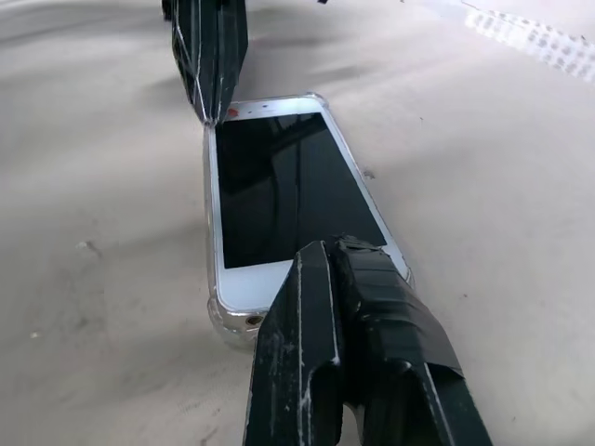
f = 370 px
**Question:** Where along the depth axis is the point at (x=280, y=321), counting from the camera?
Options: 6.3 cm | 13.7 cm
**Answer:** 6.3 cm

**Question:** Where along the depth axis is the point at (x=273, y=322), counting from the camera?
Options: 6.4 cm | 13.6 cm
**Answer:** 6.4 cm

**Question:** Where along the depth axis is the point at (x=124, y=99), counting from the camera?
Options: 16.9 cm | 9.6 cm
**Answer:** 16.9 cm

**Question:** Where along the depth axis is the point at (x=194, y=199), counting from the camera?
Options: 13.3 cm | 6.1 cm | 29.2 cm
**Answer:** 13.3 cm

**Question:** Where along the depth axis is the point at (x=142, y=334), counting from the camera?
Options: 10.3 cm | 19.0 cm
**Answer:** 10.3 cm

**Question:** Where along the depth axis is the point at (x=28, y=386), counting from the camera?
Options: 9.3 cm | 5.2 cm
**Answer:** 9.3 cm

